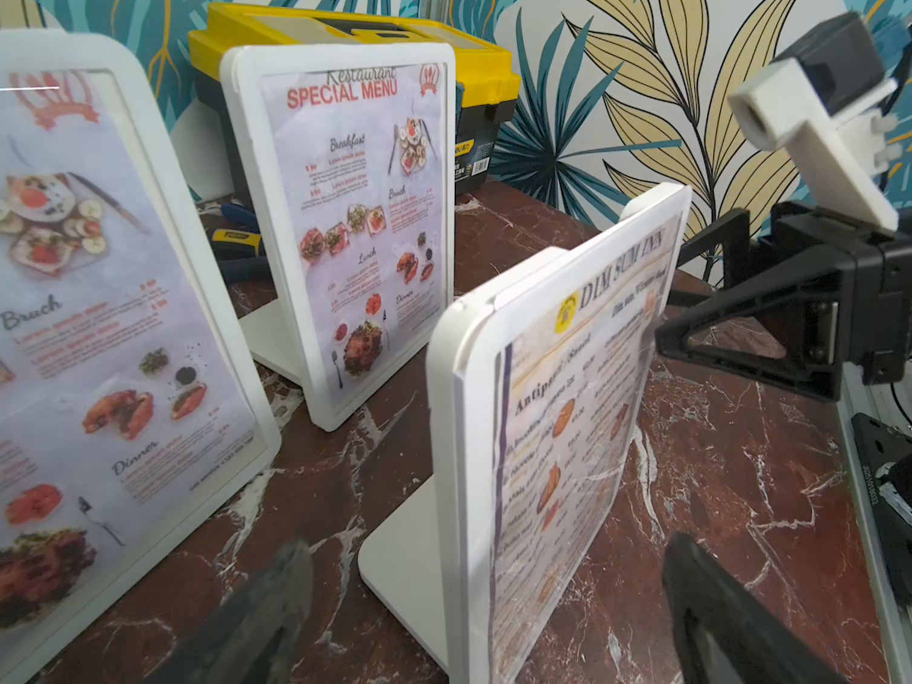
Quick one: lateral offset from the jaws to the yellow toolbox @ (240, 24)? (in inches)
8.2 inches to the left
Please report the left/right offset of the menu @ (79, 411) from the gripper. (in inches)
6.8 inches to the left
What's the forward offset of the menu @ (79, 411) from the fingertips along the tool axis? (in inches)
3.0 inches
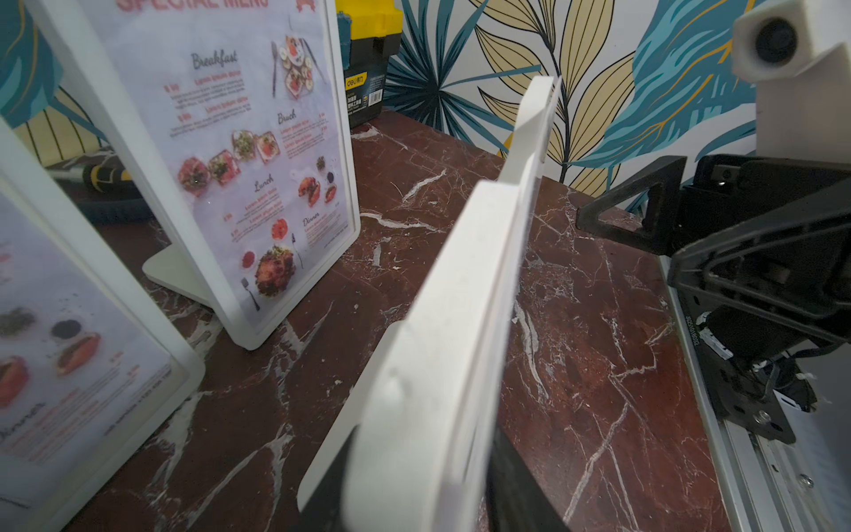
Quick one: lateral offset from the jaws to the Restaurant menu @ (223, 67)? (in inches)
4.3 inches to the left
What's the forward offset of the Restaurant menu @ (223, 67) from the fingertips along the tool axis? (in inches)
5.0 inches
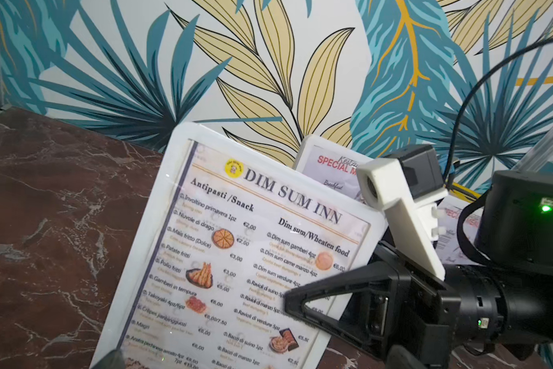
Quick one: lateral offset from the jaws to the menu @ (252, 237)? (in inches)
0.1 inches to the left
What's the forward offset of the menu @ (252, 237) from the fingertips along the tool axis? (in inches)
4.1 inches
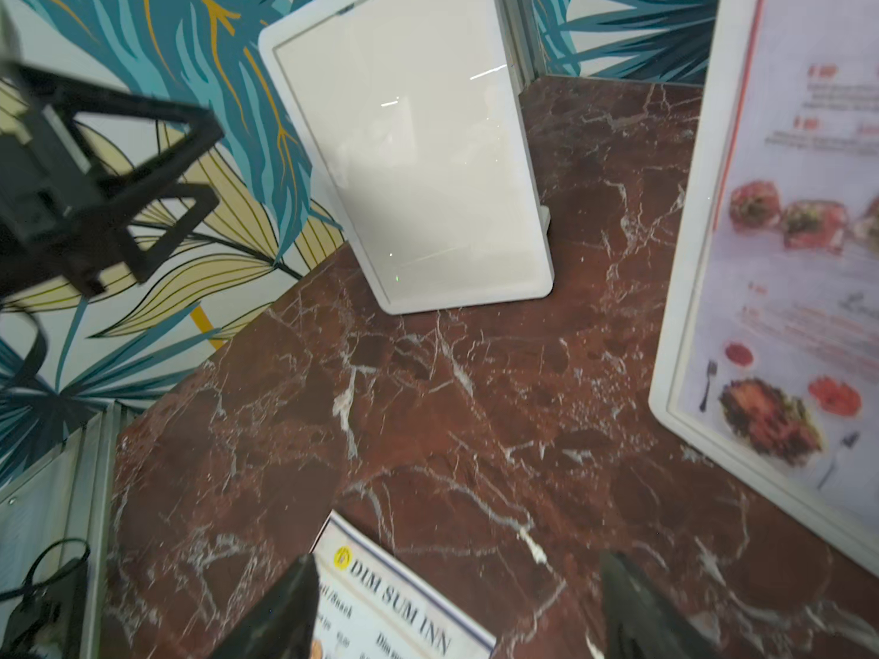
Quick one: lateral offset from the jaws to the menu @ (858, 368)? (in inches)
5.4 inches to the right
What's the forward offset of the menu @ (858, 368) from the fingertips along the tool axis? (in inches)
2.3 inches
